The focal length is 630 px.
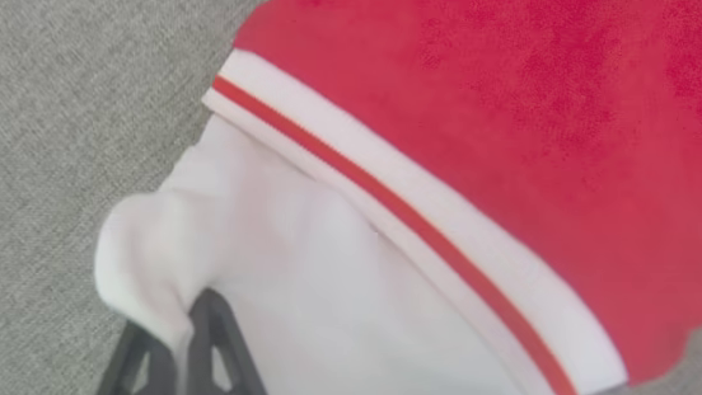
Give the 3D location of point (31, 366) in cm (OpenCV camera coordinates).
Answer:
(-8.8, 4.7, 15.7)

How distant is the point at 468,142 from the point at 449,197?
15 mm

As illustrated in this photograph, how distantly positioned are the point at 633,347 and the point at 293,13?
111 mm

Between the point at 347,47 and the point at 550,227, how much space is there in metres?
0.063

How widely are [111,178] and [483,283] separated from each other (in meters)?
0.099

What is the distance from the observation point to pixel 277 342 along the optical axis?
12.7cm

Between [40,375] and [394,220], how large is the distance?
105 millimetres

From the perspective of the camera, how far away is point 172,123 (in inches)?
6.51

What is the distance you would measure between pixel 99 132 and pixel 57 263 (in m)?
0.039

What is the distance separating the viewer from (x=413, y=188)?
0.488 feet

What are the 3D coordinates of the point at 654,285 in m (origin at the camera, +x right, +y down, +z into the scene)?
(0.066, 0.020, 0.152)

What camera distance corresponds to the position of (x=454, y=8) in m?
0.162

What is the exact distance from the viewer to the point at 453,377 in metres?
0.141

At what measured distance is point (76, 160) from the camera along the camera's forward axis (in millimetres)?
165

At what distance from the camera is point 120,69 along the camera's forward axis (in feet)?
0.552

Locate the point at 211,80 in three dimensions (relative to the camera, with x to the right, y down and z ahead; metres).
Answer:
(-0.037, -0.032, 0.167)

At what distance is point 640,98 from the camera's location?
161 millimetres

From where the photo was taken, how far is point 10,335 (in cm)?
15.8
